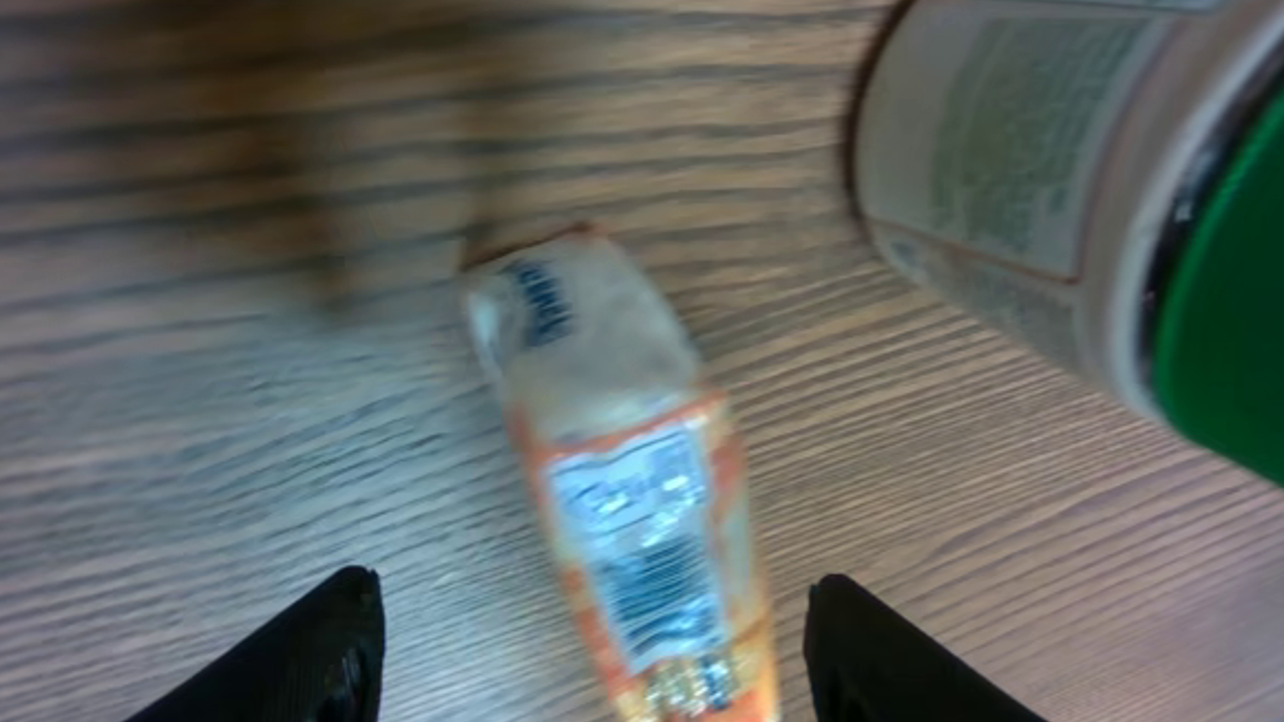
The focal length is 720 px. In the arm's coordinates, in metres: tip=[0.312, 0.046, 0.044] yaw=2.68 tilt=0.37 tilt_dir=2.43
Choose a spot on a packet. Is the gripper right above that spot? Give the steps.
Packet: pixel (615, 411)
Where the gripper would land: (509, 412)
Error right in the picture ≈ 0.003 m
Error up in the picture ≈ 0.030 m
Picture right, in the arm's axes = (cos(yaw), sin(yaw)) = (cos(2.68), sin(2.68)) = (-0.895, 0.445)
Picture up, in the arm's axes = (-sin(yaw), cos(yaw)) = (-0.445, -0.895)
Move = error right × picture right + error up × picture up = 0.003 × (-0.895, 0.445) + 0.030 × (-0.445, -0.895) = (-0.016, -0.026) m
Goal = tip + move = (0.312, 0.046) + (-0.016, -0.026) = (0.296, 0.020) m
Distance to move = √((-0.016)² + (-0.026)²) = 0.031 m
Lined up (within 0.02 m)? 0.031 ≥ 0.02, so no
